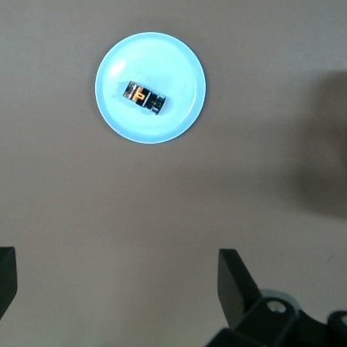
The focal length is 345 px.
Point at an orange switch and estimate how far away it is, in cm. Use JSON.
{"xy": [145, 95], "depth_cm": 56.2}
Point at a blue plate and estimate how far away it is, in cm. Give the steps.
Position in the image: (184, 68)
Edge pixels: (110, 127), (189, 48)
Apparent span = √((189 - 110)² + (127 - 48)²) = 112 px
True span ≈ 18.8 cm
Distance from the camera = focal length × true span / apparent span = 345 × 18.8 / 112 = 57.9 cm
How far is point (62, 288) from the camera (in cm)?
66.0
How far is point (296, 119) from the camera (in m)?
0.595
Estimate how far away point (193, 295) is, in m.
0.651
